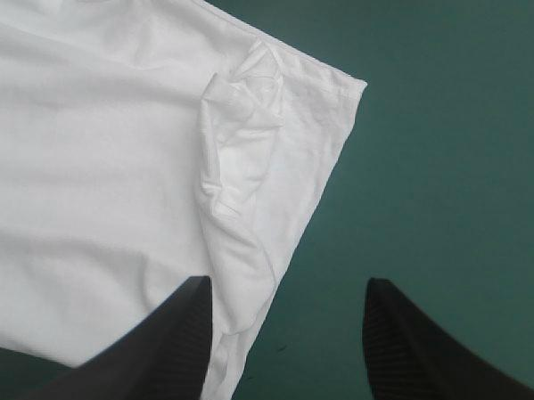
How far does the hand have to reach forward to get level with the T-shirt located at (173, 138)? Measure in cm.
22.7 cm
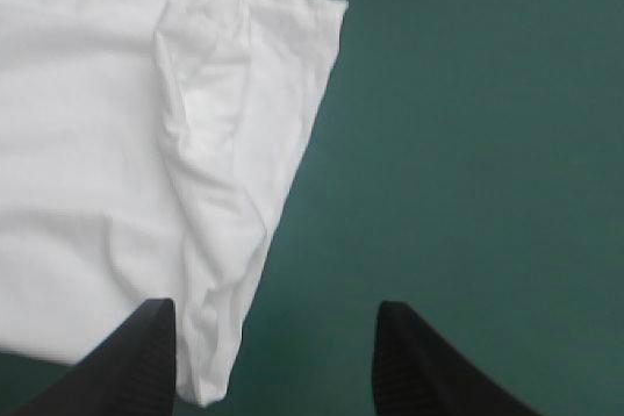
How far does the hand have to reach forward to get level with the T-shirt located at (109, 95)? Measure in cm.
26.6 cm
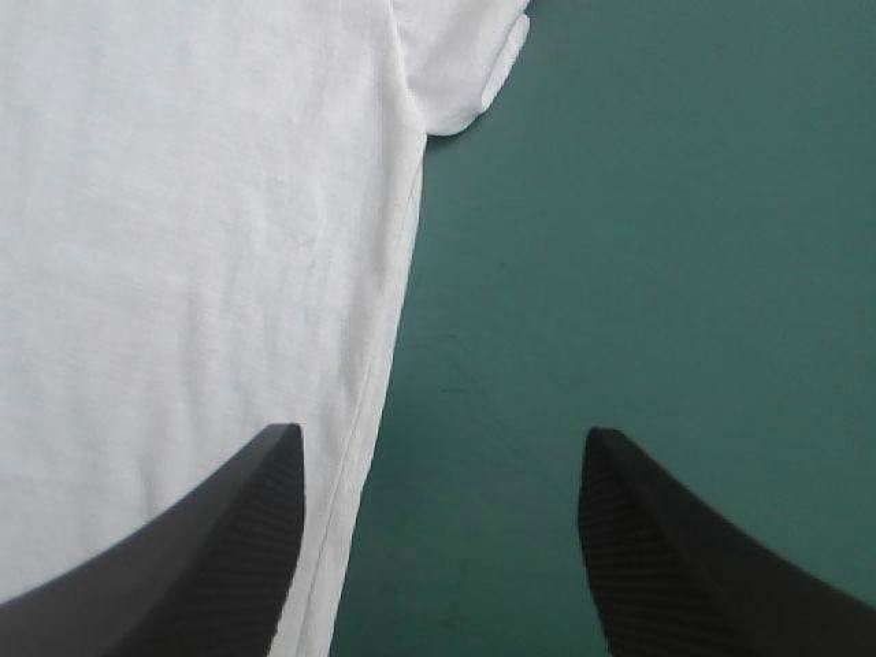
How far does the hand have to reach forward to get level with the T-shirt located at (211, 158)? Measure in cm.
15.8 cm
